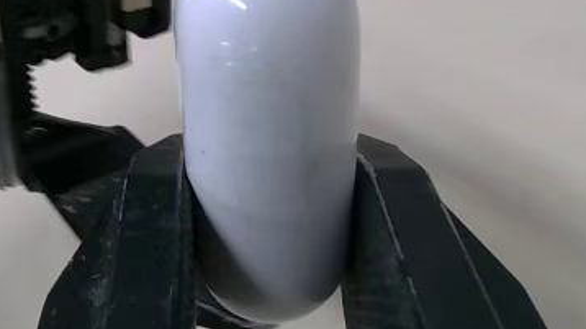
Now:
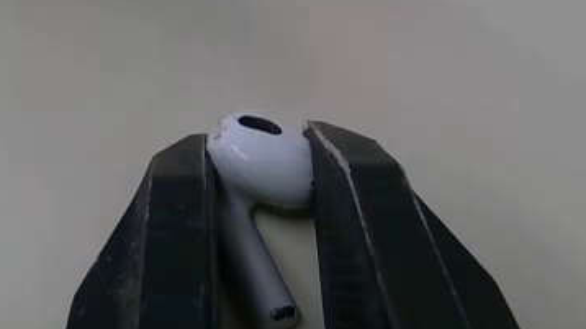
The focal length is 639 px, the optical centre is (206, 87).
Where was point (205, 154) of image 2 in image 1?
on the gripper
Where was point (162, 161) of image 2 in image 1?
on the gripper
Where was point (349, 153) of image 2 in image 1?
on the gripper
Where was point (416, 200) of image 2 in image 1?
on the gripper
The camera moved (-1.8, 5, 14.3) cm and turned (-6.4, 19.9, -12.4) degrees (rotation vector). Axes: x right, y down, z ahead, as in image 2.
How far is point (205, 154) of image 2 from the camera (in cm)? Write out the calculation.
In image 1: it moves with the camera, so can't triangulate
Estimated depth ≈ 8.9 cm
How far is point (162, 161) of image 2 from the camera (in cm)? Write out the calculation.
In image 1: it moves with the camera, so can't triangulate
Estimated depth ≈ 8.4 cm
